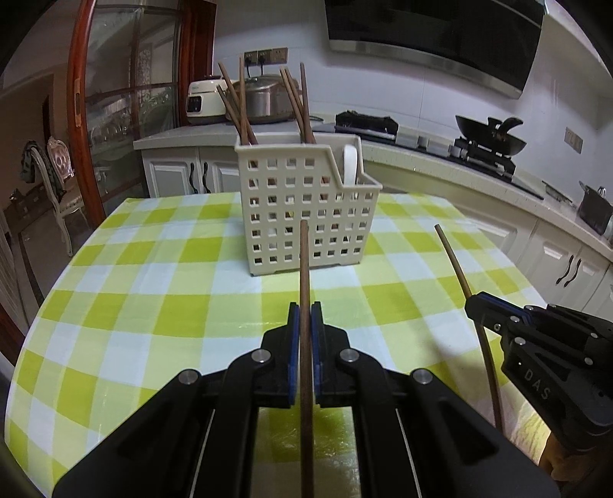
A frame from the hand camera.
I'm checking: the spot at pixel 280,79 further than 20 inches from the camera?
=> yep
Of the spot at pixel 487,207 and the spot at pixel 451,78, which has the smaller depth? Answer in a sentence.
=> The nearer one is the spot at pixel 487,207.
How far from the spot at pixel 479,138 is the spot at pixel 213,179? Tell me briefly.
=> 37.3 inches or so.
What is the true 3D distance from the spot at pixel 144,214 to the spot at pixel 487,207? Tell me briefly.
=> roughly 32.5 inches
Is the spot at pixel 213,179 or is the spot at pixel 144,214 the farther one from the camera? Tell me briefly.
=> The spot at pixel 213,179.
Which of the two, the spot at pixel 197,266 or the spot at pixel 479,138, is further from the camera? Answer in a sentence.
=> The spot at pixel 479,138, it's more distant.
